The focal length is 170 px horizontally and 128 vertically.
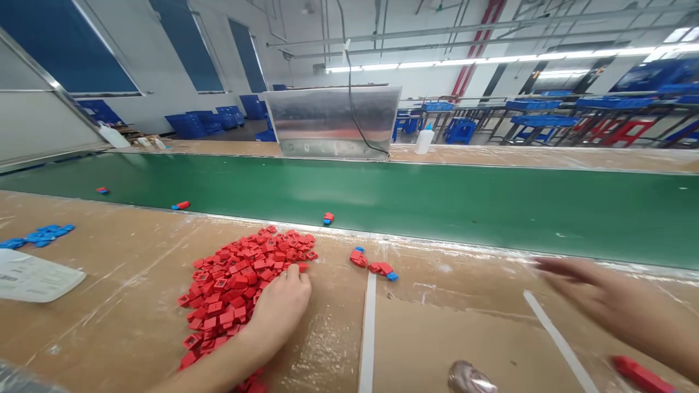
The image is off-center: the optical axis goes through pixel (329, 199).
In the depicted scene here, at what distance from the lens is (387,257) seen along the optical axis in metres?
0.39

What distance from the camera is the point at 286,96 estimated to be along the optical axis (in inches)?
30.30

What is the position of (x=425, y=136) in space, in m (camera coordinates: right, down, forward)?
(0.510, -0.445, 0.926)

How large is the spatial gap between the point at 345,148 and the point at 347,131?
104 millimetres

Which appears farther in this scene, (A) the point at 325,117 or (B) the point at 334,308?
(A) the point at 325,117

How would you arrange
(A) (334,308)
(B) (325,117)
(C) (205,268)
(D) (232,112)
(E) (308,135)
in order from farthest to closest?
1. (D) (232,112)
2. (E) (308,135)
3. (B) (325,117)
4. (C) (205,268)
5. (A) (334,308)

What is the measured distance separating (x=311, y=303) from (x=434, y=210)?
0.99m

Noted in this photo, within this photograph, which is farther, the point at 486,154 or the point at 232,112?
the point at 232,112

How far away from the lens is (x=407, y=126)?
430.6 cm

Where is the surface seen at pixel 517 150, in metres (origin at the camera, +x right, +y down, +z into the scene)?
(1.095, -0.380, 1.014)

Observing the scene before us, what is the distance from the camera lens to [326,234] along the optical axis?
0.46 metres

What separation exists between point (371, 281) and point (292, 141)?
92.6 centimetres

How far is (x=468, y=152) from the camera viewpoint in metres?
1.01

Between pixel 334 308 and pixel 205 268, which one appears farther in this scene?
pixel 205 268

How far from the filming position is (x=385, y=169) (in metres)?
0.95

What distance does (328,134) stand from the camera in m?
0.89

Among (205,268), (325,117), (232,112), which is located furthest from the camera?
(232,112)

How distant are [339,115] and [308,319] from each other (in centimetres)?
93.5

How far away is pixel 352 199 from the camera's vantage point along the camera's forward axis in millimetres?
1046

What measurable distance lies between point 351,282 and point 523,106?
14.223 feet

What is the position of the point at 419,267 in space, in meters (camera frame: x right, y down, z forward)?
(0.188, 0.187, 0.367)

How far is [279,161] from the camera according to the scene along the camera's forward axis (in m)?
1.02

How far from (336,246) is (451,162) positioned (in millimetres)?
868
